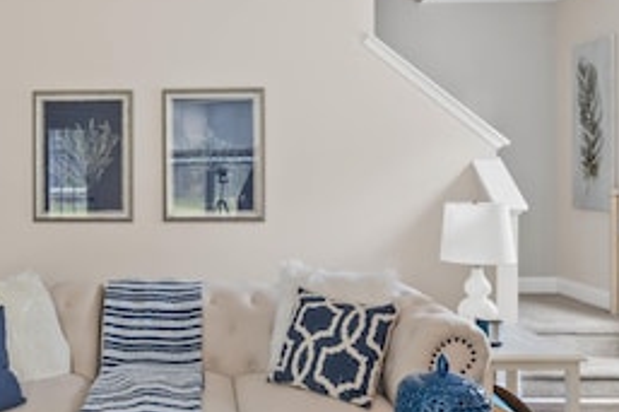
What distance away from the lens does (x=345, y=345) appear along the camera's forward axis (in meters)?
2.84

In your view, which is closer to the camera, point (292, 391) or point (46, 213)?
point (292, 391)

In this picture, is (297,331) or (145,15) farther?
(145,15)

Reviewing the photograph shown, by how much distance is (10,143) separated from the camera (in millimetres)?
4086

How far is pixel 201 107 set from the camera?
424 centimetres

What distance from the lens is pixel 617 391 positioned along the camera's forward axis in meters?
4.36

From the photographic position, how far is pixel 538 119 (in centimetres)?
589

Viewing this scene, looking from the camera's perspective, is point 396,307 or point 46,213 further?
point 46,213

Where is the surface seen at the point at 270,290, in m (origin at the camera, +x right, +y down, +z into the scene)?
(-0.20, 0.39, 3.31)

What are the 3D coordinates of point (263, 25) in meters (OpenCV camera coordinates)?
(-0.30, -1.12, 4.28)

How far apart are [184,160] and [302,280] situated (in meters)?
1.43

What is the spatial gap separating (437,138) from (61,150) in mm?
2303

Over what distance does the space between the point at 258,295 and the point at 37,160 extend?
5.92 feet

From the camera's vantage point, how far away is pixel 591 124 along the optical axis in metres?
5.35

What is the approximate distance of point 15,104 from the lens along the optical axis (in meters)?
4.08

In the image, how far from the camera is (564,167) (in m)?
5.74

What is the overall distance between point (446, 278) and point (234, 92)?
67.2 inches

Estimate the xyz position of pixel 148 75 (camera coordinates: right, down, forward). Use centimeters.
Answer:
(-101, -81, 419)

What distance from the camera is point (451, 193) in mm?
4470

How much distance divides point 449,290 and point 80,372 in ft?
7.74

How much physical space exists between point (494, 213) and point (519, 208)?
0.93 metres
